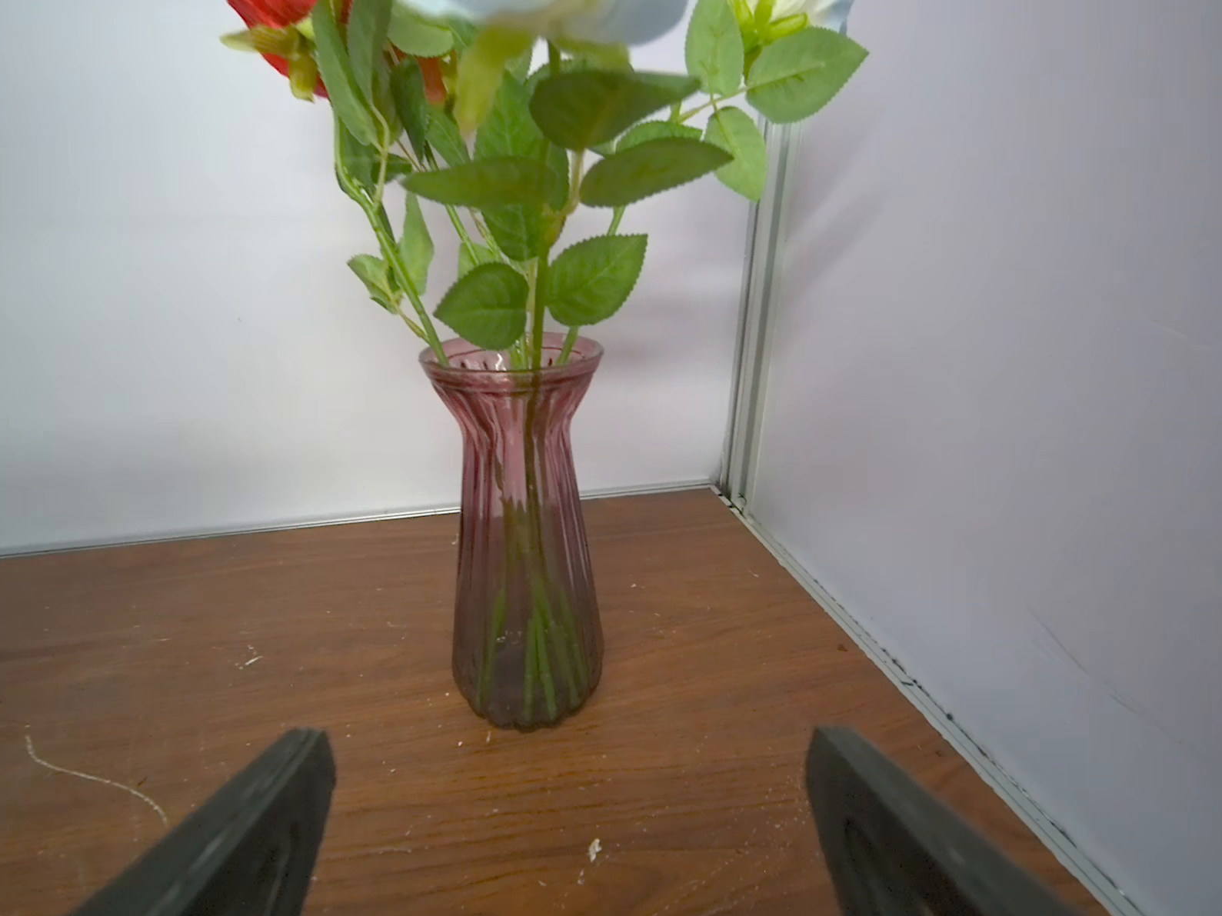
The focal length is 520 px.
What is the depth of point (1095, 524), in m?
0.270
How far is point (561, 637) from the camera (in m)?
0.315
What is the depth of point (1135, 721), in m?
0.256
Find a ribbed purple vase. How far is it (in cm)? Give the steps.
Location: (525, 636)
Edges: (512, 368), (533, 726)
Size in pixels = √((533 - 512)² + (726 - 368)²) = 359 px
True size ≈ 20.7 cm
Depth = focal length · true size / size in pixels = 520 · 20.7 / 359 = 30.0 cm
